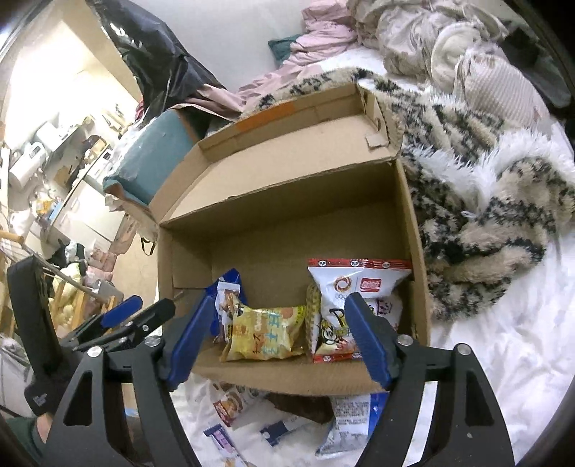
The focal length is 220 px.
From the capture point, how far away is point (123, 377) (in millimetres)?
58

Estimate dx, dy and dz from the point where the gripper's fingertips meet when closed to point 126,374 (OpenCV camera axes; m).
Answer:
(-0.059, 0.015, -0.071)

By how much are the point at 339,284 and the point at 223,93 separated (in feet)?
2.848

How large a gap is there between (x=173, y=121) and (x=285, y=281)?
0.760 metres

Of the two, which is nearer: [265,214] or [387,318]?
[387,318]

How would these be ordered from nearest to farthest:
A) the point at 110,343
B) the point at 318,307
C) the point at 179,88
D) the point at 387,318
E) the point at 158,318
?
the point at 110,343
the point at 158,318
the point at 387,318
the point at 318,307
the point at 179,88

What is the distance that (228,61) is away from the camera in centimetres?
113.3

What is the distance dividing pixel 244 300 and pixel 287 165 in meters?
0.178

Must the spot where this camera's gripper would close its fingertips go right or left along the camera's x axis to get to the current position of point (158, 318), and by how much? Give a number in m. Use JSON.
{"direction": "left", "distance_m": 0.101}

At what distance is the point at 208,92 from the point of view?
0.710 m

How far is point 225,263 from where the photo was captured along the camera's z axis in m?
0.328

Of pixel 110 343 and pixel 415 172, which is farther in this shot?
pixel 415 172

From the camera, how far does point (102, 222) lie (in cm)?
200.9

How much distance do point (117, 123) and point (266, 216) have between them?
326.9cm

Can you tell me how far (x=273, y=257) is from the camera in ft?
0.970

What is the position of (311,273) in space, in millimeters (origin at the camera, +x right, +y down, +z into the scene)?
(32, 34, 212)

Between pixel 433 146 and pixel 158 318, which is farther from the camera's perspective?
pixel 433 146

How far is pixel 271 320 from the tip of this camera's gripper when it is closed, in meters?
0.113

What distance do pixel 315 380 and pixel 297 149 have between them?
0.787ft

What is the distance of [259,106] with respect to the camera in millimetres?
361

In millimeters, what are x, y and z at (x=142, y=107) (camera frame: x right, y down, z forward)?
(-662, -640, 788)

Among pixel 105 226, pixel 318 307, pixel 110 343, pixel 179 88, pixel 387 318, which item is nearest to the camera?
pixel 110 343

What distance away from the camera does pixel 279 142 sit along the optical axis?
0.940 feet

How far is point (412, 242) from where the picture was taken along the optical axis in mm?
148

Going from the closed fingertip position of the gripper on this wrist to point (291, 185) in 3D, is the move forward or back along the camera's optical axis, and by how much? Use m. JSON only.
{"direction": "forward", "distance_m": 0.063}

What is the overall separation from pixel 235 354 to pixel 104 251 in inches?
94.36

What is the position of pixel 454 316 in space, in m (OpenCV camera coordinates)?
(0.185, 0.081, 0.167)
